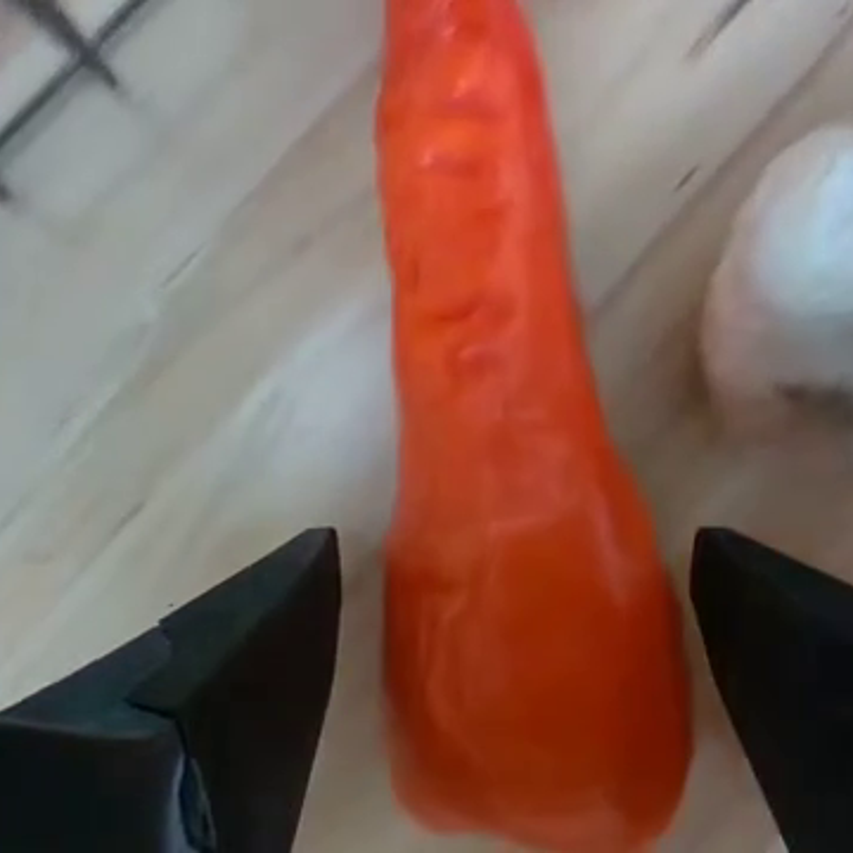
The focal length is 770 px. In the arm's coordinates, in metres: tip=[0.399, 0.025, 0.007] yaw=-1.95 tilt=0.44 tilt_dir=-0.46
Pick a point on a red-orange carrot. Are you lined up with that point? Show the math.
Red-orange carrot: at (524, 546)
Where the gripper would land: (516, 567)
Offset right in the image ≈ -0.002 m
Offset up in the image ≈ 0.005 m
Image right, in the arm's axes = (cos(yaw), sin(yaw)) = (cos(-1.95), sin(-1.95)) = (-0.370, -0.929)
Image up, in the arm's axes = (-sin(yaw), cos(yaw)) = (0.929, -0.370)
Move = offset right × image right + offset up × image up = -0.002 × (-0.370, -0.929) + 0.005 × (0.929, -0.370) = (0.005, 0.000) m
New position = tip + move = (0.399, 0.025) + (0.005, 0.000) = (0.404, 0.025) m
Distance to move = √(0.005² + 0.000²) = 0.005 m
Lined up (within 0.02 m)? 0.005 < 0.02, so yes
